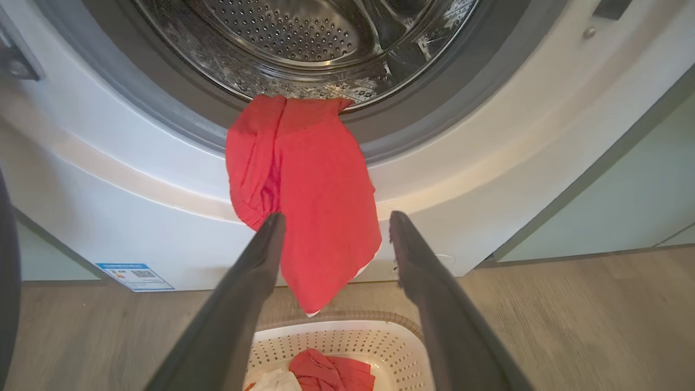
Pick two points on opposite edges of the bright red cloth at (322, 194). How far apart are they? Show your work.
True size ≈ 13.3 cm
Edges: (239, 218), (371, 181)
Apparent size = √((371 - 239)² + (218 - 181)²) = 137 px
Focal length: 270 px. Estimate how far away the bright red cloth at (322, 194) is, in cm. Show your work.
Distance = focal length × true size / apparent size = 270 × 13.3 / 137 = 26.2 cm
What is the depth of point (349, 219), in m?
0.275
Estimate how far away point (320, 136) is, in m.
0.246
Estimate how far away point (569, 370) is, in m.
0.462
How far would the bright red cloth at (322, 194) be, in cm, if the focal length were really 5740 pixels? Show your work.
Distance = focal length × true size / apparent size = 5740 × 13.3 / 137 = 557.2 cm
